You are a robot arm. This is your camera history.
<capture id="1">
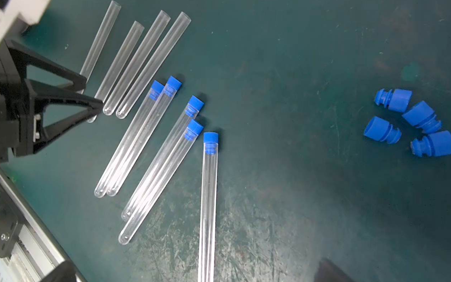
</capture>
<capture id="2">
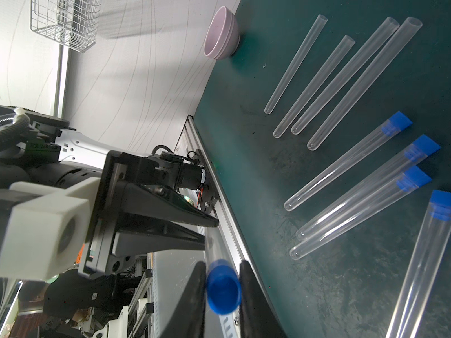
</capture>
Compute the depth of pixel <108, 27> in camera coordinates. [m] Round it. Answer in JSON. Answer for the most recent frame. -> {"answer_m": 0.50}
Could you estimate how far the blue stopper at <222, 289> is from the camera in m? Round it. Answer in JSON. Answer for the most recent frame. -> {"answer_m": 0.08}
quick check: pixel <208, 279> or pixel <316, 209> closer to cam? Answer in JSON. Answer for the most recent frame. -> {"answer": "pixel <208, 279>"}
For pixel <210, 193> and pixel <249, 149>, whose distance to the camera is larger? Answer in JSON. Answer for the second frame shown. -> {"answer": "pixel <210, 193>"}
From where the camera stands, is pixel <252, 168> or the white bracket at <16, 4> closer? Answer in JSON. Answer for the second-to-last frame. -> {"answer": "white bracket at <16, 4>"}
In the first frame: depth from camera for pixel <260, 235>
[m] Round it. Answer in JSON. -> {"answer_m": 0.23}
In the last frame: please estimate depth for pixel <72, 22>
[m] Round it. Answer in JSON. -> {"answer_m": 0.44}
